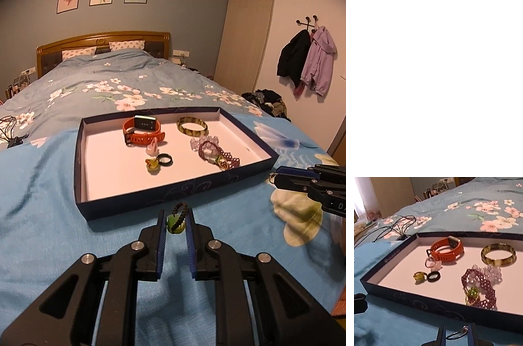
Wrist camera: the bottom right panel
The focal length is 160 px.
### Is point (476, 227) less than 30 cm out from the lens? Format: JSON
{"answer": false}

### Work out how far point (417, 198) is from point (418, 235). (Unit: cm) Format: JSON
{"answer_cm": 278.0}

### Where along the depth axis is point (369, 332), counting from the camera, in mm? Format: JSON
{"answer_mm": 202}

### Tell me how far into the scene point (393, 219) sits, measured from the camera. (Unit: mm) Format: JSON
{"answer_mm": 1192}

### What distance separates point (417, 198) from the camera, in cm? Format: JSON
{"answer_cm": 290.9}

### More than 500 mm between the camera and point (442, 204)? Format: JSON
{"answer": true}

